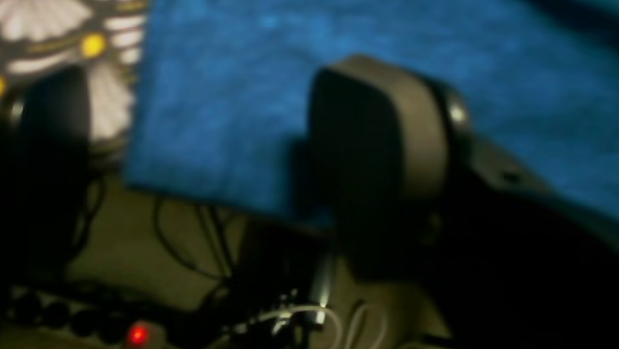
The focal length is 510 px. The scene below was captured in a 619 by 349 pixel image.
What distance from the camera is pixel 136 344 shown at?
75.9 centimetres

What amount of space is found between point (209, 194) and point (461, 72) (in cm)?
7.7

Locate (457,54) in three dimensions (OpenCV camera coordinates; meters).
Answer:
(0.040, -0.033, 0.146)

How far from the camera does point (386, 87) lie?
8.5 cm

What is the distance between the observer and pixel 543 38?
6.05 inches

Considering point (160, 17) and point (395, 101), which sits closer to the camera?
point (395, 101)

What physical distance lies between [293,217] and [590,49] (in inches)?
3.95

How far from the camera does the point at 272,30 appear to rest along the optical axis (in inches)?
5.18

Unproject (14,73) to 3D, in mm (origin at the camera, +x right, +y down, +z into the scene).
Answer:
(-72, -24, 111)

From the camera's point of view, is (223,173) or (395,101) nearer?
(395,101)

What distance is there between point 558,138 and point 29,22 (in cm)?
14.3

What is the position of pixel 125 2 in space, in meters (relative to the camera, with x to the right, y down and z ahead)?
(-0.048, -0.045, 0.122)

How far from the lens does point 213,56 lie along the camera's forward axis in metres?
0.12

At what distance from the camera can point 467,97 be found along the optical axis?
0.14 m

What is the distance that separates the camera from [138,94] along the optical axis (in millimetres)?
118

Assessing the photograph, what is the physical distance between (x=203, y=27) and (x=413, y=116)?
0.07 meters

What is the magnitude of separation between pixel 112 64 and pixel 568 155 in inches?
4.87

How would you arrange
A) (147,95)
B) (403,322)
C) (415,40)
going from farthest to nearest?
(403,322) > (415,40) > (147,95)

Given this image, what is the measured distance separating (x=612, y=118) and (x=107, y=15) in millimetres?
141

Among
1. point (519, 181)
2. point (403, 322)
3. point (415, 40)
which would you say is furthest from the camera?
point (403, 322)

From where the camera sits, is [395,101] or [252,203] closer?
[395,101]

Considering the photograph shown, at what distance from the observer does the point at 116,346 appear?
0.76 m

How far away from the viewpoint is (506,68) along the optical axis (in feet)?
0.49
